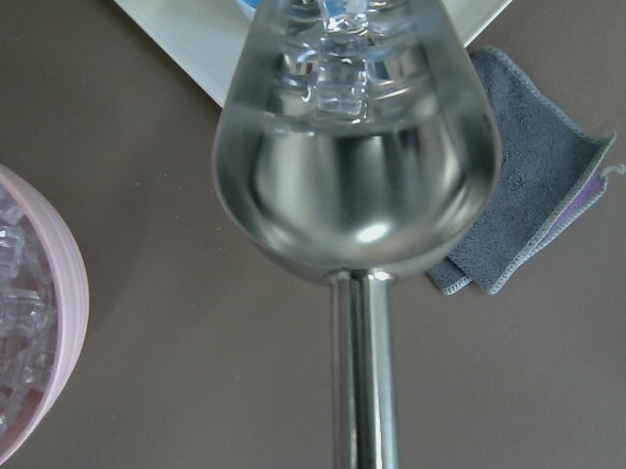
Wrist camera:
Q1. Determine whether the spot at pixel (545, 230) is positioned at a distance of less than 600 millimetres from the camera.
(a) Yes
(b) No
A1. a

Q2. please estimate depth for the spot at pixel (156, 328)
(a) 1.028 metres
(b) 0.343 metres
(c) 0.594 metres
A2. b

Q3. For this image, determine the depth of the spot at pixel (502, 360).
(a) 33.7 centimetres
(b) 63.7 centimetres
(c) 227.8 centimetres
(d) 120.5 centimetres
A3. a

